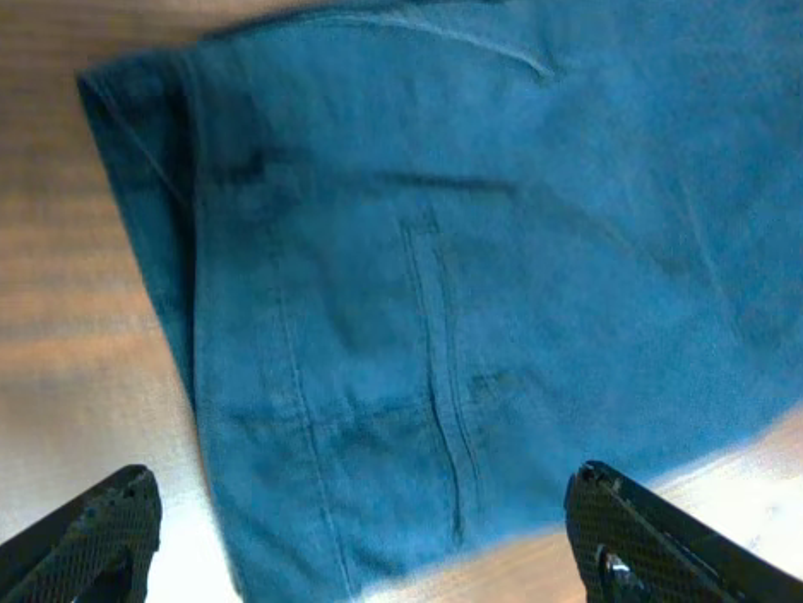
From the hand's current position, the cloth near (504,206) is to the right.
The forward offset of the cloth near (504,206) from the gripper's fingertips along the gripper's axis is 0.192 metres.
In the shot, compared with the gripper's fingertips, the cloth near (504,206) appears higher.
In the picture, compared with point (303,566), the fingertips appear higher.
